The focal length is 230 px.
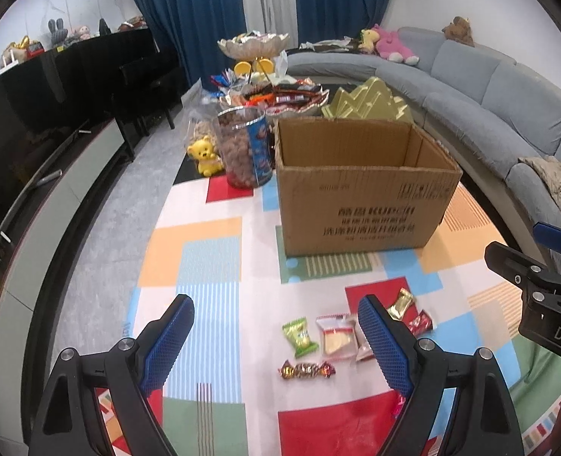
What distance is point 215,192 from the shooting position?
1.474ft

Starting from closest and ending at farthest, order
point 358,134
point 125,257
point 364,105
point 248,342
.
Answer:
point 248,342
point 358,134
point 364,105
point 125,257

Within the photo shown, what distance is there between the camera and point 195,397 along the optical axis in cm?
21.2

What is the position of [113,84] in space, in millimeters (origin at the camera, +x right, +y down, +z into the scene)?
(-1102, -968, 1026)

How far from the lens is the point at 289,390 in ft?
0.713

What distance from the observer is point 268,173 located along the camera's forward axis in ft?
1.462

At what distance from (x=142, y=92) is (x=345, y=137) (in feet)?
6.247

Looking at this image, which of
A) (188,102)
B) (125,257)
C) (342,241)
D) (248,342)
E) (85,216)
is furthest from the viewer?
(85,216)

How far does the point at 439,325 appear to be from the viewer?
243 mm

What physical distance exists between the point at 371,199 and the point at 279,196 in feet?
0.338

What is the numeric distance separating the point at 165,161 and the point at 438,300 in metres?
1.584

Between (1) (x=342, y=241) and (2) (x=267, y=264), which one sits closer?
(1) (x=342, y=241)

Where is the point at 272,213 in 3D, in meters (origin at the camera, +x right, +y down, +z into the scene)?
(-0.013, -0.025, 0.400)

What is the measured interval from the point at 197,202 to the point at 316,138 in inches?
10.06

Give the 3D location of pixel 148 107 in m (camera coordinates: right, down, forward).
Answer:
(-1.129, -1.048, 1.580)

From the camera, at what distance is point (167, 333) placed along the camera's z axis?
0.079 meters

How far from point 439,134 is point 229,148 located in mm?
1236

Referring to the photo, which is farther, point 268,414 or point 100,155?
point 100,155

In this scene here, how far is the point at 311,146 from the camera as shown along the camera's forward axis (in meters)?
0.350

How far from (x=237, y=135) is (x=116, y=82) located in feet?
4.786

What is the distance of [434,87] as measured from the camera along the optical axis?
39.74 inches

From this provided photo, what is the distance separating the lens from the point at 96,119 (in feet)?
3.825

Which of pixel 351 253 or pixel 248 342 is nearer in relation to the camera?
pixel 248 342
